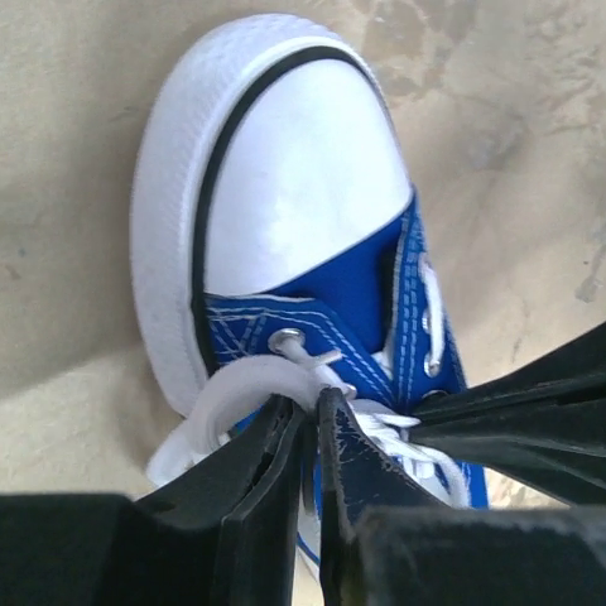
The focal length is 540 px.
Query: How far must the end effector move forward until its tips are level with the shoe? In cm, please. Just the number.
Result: 1.3
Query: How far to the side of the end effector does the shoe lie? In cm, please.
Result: 0.5 to the left
